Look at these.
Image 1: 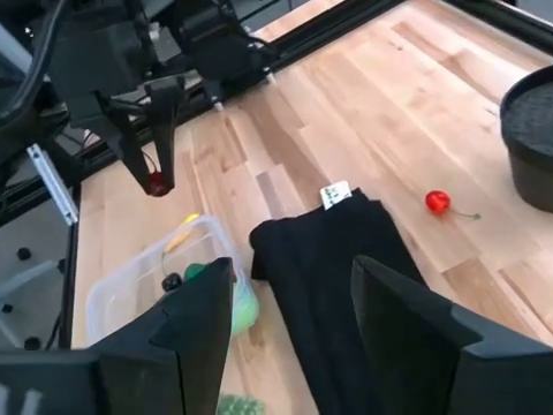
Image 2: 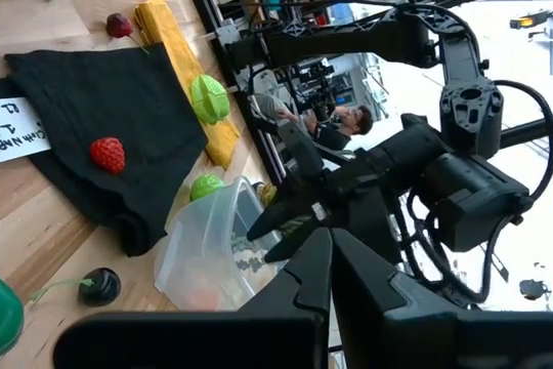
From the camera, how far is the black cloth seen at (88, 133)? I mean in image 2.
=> 25.8 centimeters
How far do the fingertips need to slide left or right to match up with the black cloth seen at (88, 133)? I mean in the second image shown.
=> left by 18.1 centimeters
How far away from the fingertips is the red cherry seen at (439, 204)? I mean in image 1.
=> 33.7 centimeters
